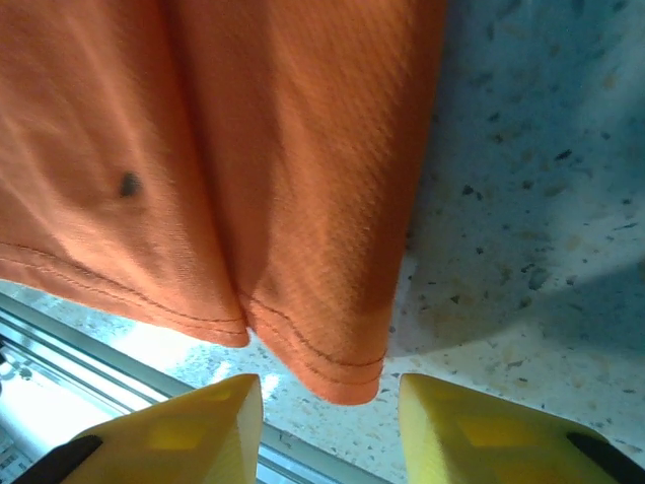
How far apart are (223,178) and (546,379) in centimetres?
8.3

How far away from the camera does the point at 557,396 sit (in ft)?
0.277

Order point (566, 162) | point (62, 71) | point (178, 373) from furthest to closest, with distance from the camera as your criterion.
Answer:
point (178, 373) > point (62, 71) > point (566, 162)

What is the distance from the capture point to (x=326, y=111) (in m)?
0.067

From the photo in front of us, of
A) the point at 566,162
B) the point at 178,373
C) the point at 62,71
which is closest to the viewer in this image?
the point at 566,162

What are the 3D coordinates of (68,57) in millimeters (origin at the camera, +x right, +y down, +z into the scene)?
(-55, -40, 85)

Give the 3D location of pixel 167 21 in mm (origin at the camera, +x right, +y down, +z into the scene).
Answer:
(-29, -42, 75)

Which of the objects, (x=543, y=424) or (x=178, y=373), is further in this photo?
(x=178, y=373)

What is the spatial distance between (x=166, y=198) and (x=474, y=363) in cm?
8.0

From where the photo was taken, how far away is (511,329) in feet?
0.267

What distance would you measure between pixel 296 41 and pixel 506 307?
0.064 m

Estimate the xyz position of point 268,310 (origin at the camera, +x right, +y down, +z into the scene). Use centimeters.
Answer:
(-1.4, 1.8, 10.4)

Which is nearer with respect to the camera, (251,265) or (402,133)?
(402,133)

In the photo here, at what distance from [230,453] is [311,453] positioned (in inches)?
4.00

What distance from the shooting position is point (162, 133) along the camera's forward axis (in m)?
0.083

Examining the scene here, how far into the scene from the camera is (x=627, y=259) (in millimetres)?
64

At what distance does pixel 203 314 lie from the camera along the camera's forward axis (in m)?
0.109

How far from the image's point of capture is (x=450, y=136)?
67 mm

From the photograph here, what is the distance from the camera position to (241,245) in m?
0.098

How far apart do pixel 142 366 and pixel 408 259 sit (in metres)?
0.167

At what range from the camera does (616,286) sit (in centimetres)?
6.7

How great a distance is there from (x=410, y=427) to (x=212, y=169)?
0.071 metres
